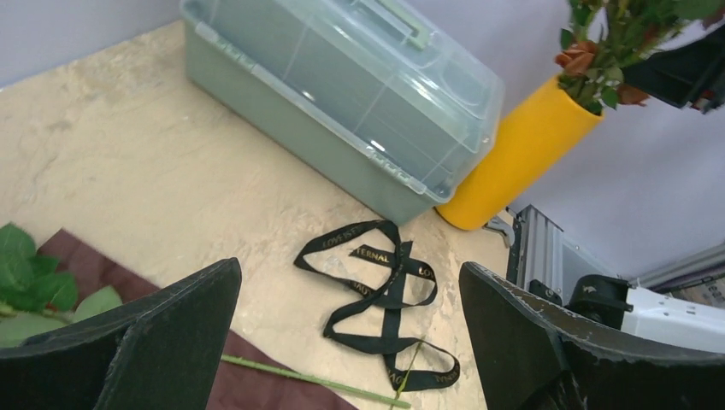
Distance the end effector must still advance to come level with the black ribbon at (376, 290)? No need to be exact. Measured along the approach axis, the fingertips are short of the black ribbon at (376, 290) by 17 centimeters.
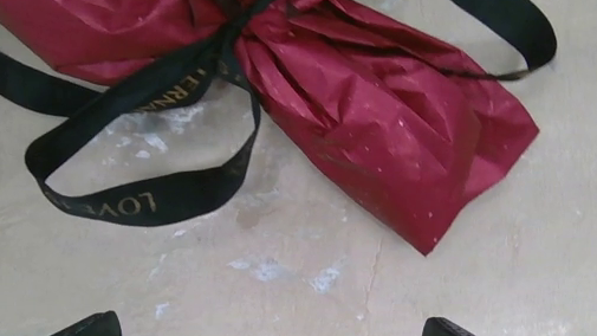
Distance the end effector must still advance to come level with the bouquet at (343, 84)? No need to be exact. Measured along the approach axis, the fingertips are short of the bouquet at (343, 84) by 14 centimeters.
